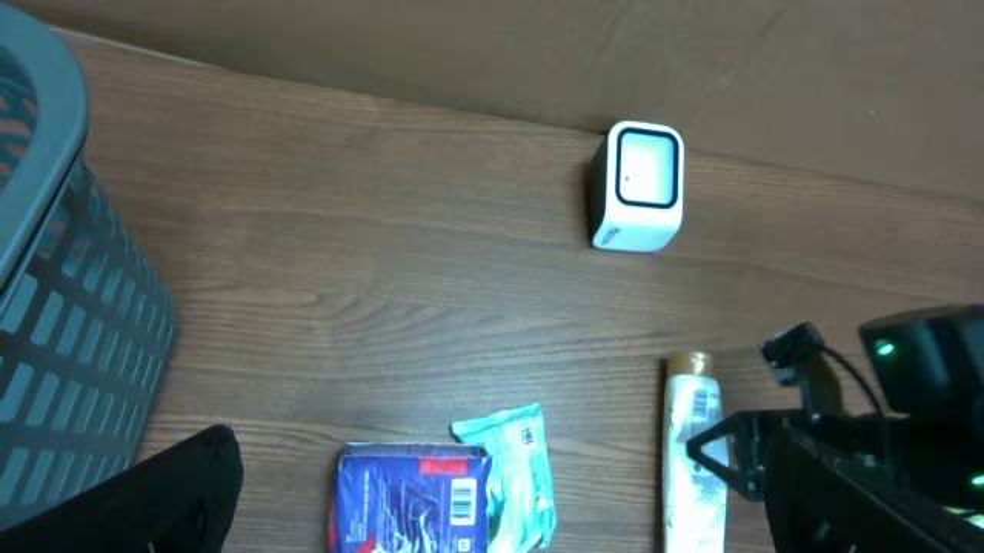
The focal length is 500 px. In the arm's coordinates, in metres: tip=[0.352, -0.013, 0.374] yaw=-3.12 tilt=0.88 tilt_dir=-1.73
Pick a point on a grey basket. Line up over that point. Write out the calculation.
Grey basket: pixel (86, 306)
Going straight down, the gripper lands at: (399, 482)
Gap right in the picture ≈ -0.192 m
Gap up in the picture ≈ 0.089 m
Picture right, in the arm's axes = (cos(yaw), sin(yaw)) = (cos(-3.12), sin(-3.12)) = (-1.000, -0.022)
Picture up, in the arm's axes = (-sin(yaw), cos(yaw)) = (0.022, -1.000)
Move = gap right × picture right + gap up × picture up = -0.192 × (-1.000, -0.022) + 0.089 × (0.022, -1.000) = (0.194, -0.085) m
Goal = tip + move = (0.352, -0.013) + (0.194, -0.085) = (0.546, -0.098) m
Distance to move = √(0.194² + (-0.085)²) = 0.212 m
Lined up to begin with (within 0.02 m)? 0.212 ≥ 0.02, so no
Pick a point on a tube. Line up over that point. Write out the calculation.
Tube: pixel (695, 490)
Going straight down, the gripper lands at: (399, 482)
Gap right in the picture ≈ 0.267 m
Gap up in the picture ≈ -0.004 m
Picture right, in the arm's axes = (cos(yaw), sin(yaw)) = (cos(-3.12), sin(-3.12)) = (-1.000, -0.022)
Picture up, in the arm's axes = (-sin(yaw), cos(yaw)) = (0.022, -1.000)
Move = gap right × picture right + gap up × picture up = 0.267 × (-1.000, -0.022) + (-0.004) × (0.022, -1.000) = (-0.267, -0.002) m
Goal = tip + move = (0.352, -0.013) + (-0.267, -0.002) = (0.085, -0.015) m
Distance to move = √((-0.267)² + (-0.002)²) = 0.267 m
Lined up to begin with (within 0.02 m)? 0.267 ≥ 0.02, so no
